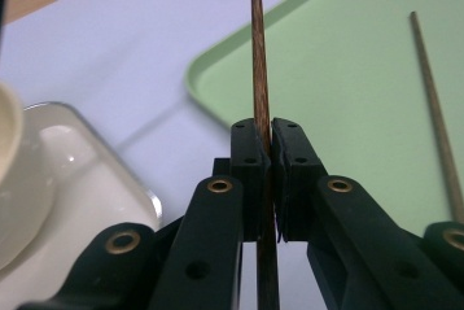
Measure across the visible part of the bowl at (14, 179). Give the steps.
Actual size ≈ 8.3 cm
Opposite edges: (11, 259), (16, 96)
Size in pixels = √((16 − 11)² + (259 − 96)²) = 163 px
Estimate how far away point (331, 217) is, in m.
0.068
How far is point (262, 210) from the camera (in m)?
0.089
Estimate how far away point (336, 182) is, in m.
0.079
